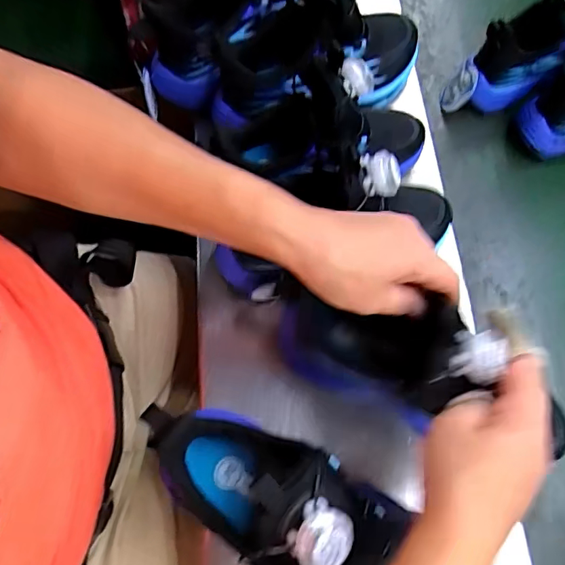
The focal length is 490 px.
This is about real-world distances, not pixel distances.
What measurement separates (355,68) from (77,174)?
0.21 m

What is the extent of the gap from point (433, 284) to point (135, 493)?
11.71 inches

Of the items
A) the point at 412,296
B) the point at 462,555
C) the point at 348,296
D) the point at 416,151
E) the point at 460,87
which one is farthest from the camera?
the point at 460,87

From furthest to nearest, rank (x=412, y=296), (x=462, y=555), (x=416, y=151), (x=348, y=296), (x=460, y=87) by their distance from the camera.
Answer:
(x=460, y=87), (x=416, y=151), (x=412, y=296), (x=348, y=296), (x=462, y=555)

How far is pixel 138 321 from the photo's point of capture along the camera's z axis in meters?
0.46

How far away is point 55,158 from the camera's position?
0.27 meters

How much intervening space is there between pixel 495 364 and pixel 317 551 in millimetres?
142

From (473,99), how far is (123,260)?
39.2 centimetres

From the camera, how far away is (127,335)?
1.455 feet

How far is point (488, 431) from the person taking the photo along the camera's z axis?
25.0cm

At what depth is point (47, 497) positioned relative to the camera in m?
0.27

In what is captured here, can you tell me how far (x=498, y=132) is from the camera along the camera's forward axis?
517 millimetres

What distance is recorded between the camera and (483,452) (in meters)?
0.24

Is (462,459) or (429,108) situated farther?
(429,108)

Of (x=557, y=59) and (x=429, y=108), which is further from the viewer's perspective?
(x=429, y=108)

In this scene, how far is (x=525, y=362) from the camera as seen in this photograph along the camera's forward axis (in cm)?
27.8

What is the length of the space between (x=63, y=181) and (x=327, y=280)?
15.9 centimetres

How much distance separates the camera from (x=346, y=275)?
272 mm

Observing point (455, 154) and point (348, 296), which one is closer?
point (348, 296)

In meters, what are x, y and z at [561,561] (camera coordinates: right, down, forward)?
(0.224, 0.225, 0.383)

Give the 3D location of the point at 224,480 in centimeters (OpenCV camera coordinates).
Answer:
(-4.0, 13.7, 34.7)

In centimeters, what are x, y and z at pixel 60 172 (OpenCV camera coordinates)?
(-12.2, -6.1, 28.0)

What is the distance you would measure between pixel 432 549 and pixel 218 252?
0.27 meters
